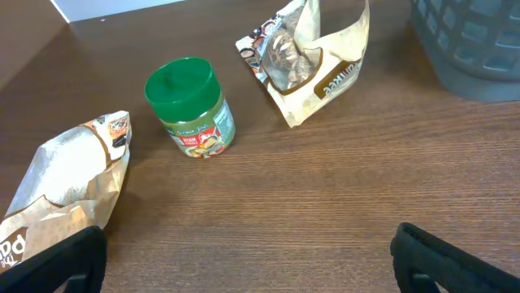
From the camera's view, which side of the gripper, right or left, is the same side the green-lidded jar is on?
left

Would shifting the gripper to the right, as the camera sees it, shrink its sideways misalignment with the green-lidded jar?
no

